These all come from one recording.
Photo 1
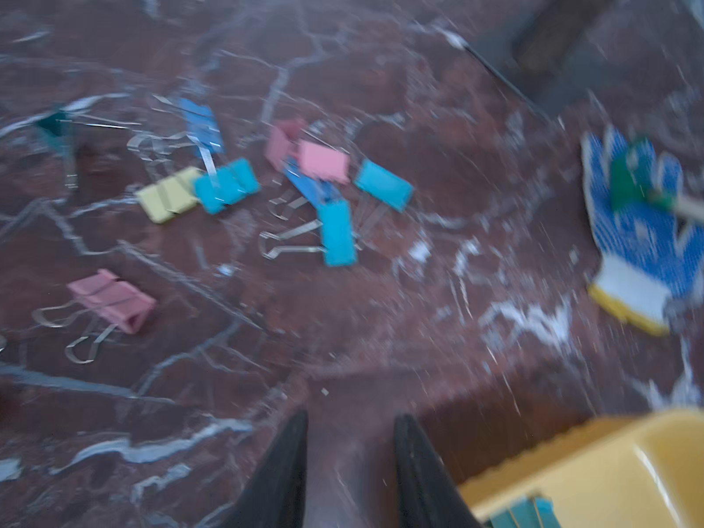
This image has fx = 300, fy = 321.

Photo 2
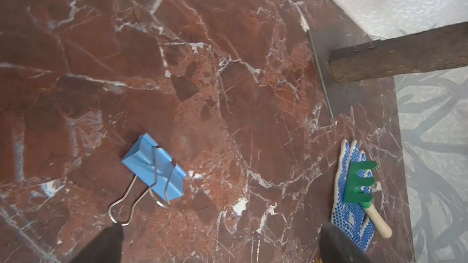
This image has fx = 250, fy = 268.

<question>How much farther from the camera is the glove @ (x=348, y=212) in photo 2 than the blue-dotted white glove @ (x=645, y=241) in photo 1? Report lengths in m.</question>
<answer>0.092</answer>
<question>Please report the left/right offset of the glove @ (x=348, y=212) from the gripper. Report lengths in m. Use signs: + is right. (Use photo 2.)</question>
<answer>+0.205</answer>
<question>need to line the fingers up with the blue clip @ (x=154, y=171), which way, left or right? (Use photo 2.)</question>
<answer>left</answer>
